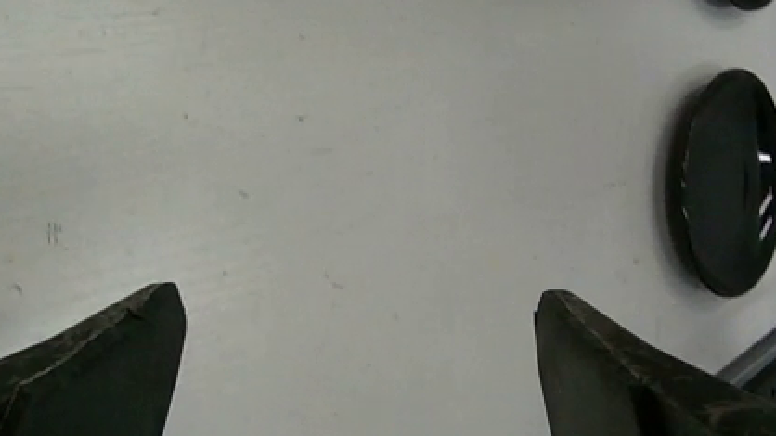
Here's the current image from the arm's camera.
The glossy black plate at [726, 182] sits 0.41 meters from the gripper's fingertips.
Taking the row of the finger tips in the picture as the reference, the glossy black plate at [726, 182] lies above it.
